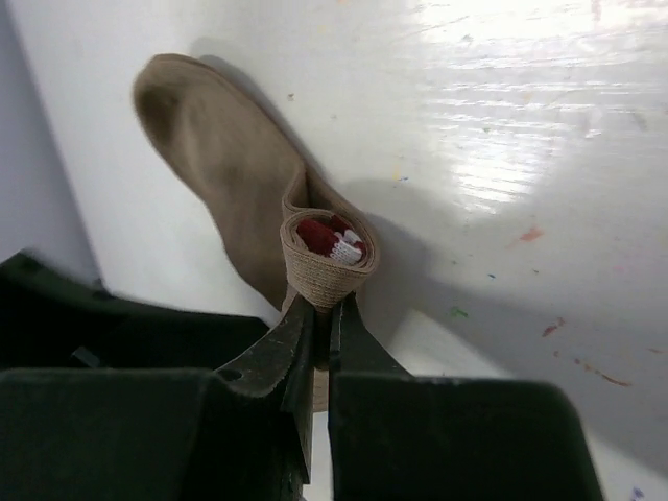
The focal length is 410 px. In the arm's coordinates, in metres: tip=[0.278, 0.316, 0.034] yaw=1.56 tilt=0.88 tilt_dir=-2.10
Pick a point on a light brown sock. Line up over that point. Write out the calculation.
Light brown sock: at (235, 183)
Spot straight below the gripper: (370, 276)
Gap right in the picture ~ -0.086 m
Gap up in the picture ~ 0.019 m
Picture right, in the arm's axes = (cos(yaw), sin(yaw)) = (cos(1.56), sin(1.56)) = (0.011, 1.000)
Picture up, in the arm's axes = (-sin(yaw), cos(yaw)) = (-1.000, 0.011)
Move = gap right * picture right + gap up * picture up = -0.086 * (0.011, 1.000) + 0.019 * (-1.000, 0.011) = (-0.020, -0.086) m
Target = tip + move = (0.278, 0.316) + (-0.020, -0.086) = (0.258, 0.230) m
Length of the move = sqrt((-0.020)**2 + (-0.086)**2) = 0.088 m
Lined up to begin with (within 0.02 m)? 0.088 >= 0.02, so no
